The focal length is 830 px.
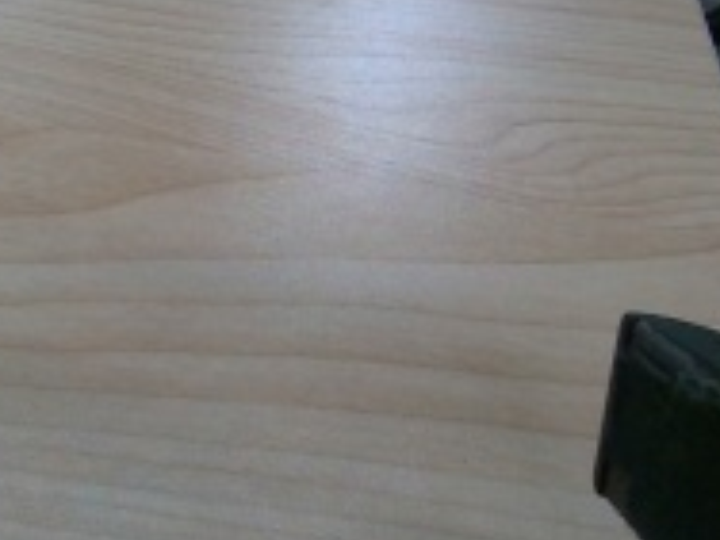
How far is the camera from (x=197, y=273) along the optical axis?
0.14m

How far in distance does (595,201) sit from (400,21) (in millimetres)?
67

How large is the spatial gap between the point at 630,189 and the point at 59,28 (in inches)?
5.04

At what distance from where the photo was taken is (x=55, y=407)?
121 millimetres

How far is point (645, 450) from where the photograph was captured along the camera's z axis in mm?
93

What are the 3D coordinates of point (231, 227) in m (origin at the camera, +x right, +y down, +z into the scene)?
(-0.024, -0.008, 0.153)

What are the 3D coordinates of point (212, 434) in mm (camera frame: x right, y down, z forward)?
(-23, 25, 125)

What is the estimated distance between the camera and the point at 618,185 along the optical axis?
182 mm

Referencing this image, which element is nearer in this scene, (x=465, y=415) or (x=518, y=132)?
(x=465, y=415)

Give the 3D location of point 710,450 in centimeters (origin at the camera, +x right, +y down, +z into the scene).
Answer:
(3.2, 1.7, 8.4)

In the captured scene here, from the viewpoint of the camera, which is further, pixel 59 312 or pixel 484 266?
pixel 484 266

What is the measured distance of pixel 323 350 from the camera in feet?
0.46

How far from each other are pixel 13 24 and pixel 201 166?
0.205 ft

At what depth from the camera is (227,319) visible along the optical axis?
139mm

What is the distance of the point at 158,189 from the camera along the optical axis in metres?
0.16

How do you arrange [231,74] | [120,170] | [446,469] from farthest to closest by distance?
1. [231,74]
2. [120,170]
3. [446,469]

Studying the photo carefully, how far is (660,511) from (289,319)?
0.224 feet

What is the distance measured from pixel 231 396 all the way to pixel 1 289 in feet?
0.14

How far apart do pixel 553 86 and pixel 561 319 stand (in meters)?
0.07

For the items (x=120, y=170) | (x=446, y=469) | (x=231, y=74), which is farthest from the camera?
(x=231, y=74)

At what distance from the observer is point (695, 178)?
0.619 ft

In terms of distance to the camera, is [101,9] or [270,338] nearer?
[270,338]

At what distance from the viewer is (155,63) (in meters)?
0.18
